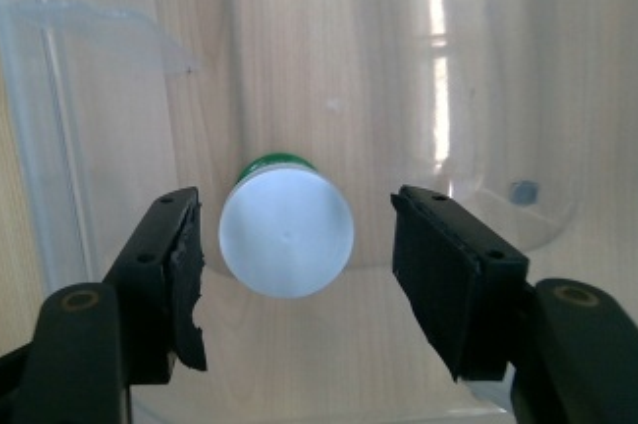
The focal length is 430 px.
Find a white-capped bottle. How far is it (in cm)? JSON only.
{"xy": [285, 228], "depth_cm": 12.5}
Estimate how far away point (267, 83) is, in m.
0.175
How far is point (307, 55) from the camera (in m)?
0.173
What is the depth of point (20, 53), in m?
0.173
